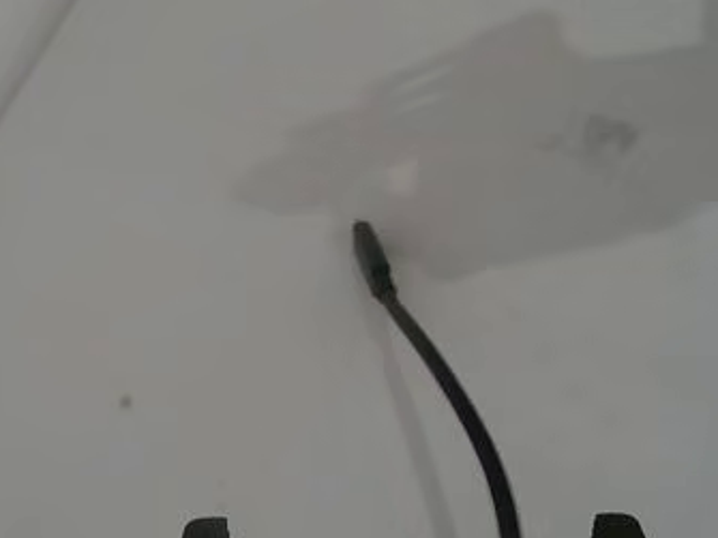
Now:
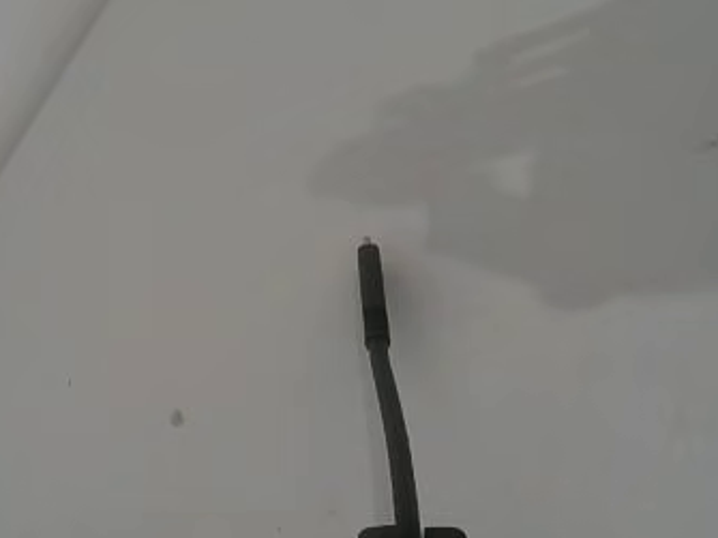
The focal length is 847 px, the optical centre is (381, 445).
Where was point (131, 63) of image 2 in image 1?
[67, 111]
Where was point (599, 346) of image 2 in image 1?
[476, 302]
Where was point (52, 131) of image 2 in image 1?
out of view
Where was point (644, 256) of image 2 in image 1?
[506, 232]
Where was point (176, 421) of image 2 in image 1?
[129, 404]
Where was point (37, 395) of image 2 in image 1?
out of view
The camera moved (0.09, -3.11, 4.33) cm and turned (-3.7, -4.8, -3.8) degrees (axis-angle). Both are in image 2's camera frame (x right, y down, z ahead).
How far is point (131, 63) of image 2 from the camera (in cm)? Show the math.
Same point in image 1: (67, 111)
Lens distortion: small
Without the rotation = (67, 111) rotated by (3.7, 4.8, 3.8) degrees = (162, 38)
Parallax in x = 162 - 131 = 31 px
Pixels from centre = 162 - 381 = -219 px
Depth = (focal length * move right - pixels from centre * move ahead) / parallax = (847 * 0.09 - (-219) * 4.33) / 31 = (76.23 - (-948.27)) / 31 = 1024.5 / 31 = 33.0 cm
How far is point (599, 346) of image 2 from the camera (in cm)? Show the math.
Same point in image 1: (476, 302)
Lens distortion: small
Without the rotation = (476, 302) rotated by (3.7, 4.8, 3.8) degrees = (562, 252)
Parallax in y = 252 - 346 = -94 px
Pixels from centre = 252 - 445 = -193 px
Depth = (focal length * move down - pixels from centre * move ahead) / parallax = (847 * (-3.11) - (-193) * 4.33) / (-94) = (-2634.17 - (-835.69)) / (-94) = -1798.48 / (-94) = 19.1 cm
